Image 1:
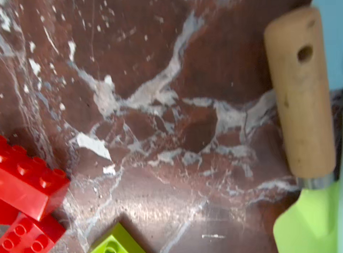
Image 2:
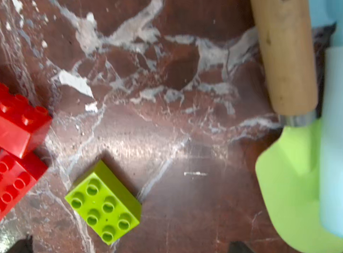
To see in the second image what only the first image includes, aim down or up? up
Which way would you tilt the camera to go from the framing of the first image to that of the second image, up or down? down
